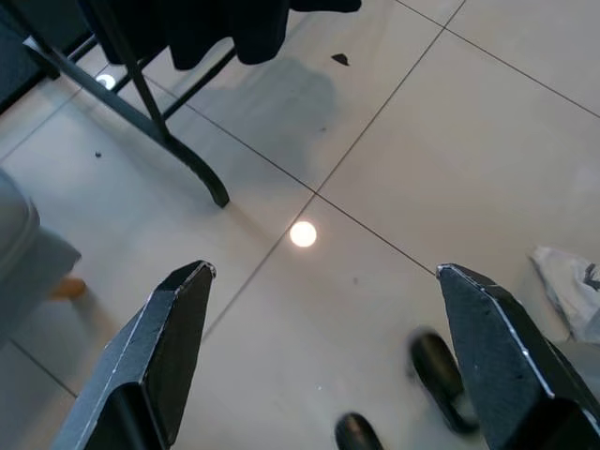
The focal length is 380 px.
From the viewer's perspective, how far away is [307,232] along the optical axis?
81.7cm

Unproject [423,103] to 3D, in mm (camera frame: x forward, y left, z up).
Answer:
(925, -291, 293)

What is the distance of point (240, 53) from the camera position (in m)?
0.673

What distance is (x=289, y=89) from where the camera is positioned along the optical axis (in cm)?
93.6

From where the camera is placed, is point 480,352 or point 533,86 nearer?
point 480,352

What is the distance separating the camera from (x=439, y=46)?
3.228 ft

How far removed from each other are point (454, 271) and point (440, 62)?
3.309 feet

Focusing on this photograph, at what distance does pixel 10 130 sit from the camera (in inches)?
35.14

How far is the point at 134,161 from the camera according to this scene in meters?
0.877

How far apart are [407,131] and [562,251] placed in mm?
428

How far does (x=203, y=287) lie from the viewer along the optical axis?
10.5 cm

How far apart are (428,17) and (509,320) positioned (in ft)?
3.565

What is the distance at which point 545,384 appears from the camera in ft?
0.214

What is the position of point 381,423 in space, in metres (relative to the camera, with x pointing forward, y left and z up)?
(0.688, -0.141, -0.360)

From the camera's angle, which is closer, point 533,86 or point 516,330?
point 516,330

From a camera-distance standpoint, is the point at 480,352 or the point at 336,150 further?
the point at 336,150

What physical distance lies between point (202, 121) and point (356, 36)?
460mm

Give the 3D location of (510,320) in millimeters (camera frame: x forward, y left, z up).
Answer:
(79, -43, -20)

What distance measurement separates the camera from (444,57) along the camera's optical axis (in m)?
0.970

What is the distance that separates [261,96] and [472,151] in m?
0.517

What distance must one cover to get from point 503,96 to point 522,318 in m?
1.019
